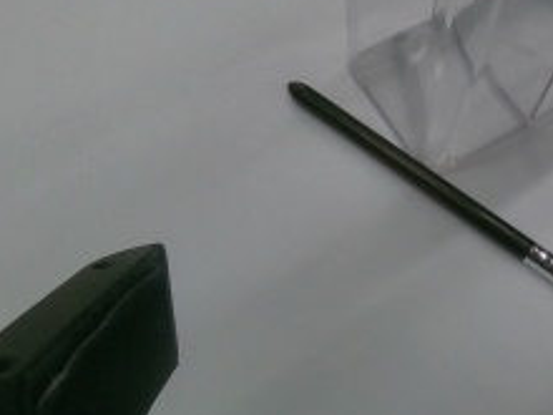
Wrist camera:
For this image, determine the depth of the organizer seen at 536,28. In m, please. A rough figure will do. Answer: 0.13 meters.
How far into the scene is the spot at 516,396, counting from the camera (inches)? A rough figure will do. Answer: 6 inches.
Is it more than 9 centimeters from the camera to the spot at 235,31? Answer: Yes.
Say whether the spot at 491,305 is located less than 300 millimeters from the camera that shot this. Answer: Yes.
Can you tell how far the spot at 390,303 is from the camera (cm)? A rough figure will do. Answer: 17 centimeters.
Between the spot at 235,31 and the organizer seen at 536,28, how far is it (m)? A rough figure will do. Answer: 0.12 meters.
